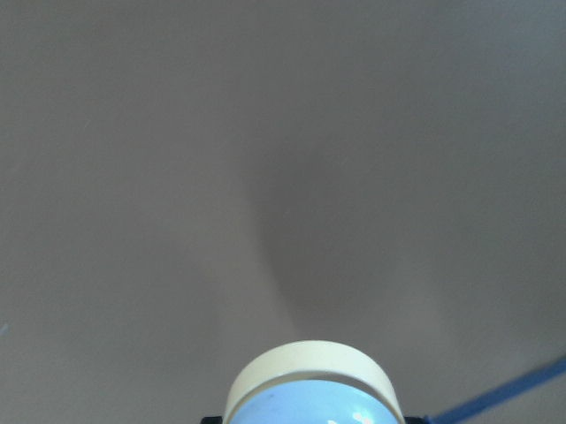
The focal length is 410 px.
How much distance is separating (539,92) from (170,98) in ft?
0.72

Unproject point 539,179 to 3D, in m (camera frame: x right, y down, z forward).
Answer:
(0.157, -0.021, 0.252)

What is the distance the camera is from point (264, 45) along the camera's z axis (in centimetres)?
21.9

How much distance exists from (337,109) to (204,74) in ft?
0.24

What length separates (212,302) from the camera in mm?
214

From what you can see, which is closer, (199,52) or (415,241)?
(199,52)

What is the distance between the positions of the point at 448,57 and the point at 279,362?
0.668ft

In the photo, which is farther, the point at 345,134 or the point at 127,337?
the point at 345,134

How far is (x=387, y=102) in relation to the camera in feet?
0.76

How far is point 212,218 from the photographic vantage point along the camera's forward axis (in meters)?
0.21

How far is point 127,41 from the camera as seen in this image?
0.21 m

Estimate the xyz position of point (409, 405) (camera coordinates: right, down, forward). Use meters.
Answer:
(0.072, 0.109, 0.235)

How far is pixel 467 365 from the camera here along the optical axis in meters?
0.24

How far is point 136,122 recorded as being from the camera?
20.7 cm

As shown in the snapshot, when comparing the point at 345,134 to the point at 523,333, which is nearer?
the point at 345,134

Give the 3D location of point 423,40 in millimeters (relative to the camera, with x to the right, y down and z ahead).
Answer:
(80, -101, 237)

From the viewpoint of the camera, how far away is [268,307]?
8.64 inches

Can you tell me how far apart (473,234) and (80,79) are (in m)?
0.23

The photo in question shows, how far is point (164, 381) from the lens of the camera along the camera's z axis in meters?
0.21

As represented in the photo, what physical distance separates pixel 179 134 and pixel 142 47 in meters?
0.05

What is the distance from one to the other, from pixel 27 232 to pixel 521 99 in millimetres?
284
